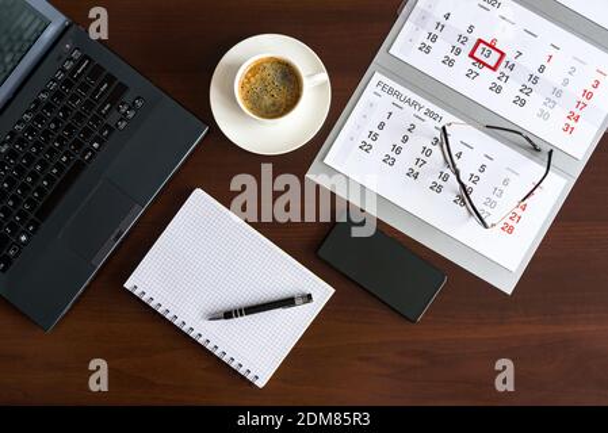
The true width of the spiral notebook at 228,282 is 155 millimetres.
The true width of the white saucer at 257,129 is 151 millimetres.
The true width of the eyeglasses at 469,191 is 129 millimetres.
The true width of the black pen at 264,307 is 9 millimetres.
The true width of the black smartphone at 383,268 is 71 millimetres.
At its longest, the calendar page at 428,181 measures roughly 279 millimetres.
